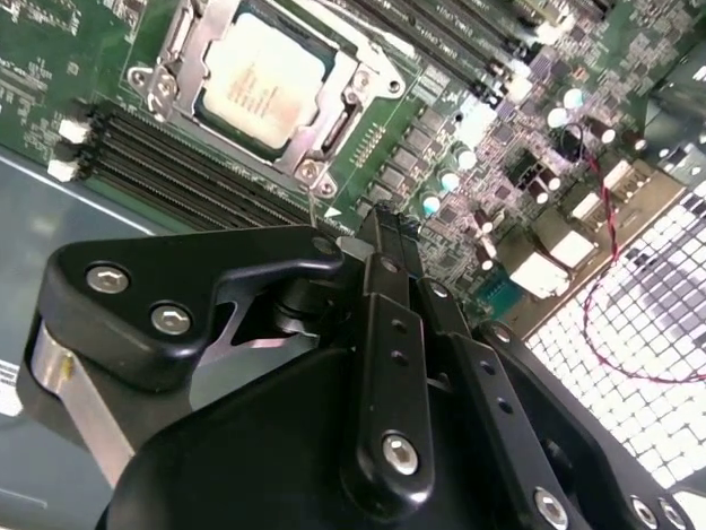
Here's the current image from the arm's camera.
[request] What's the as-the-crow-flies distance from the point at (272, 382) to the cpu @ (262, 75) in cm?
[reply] 14.7 centimetres
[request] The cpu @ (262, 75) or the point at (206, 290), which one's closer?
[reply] the point at (206, 290)
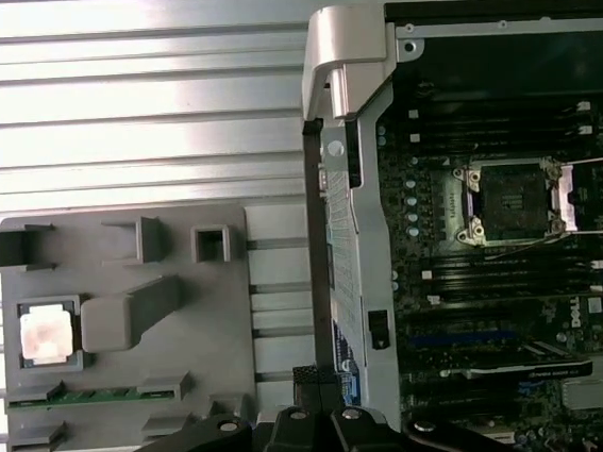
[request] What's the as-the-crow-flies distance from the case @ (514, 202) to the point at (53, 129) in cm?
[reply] 41.8 centimetres
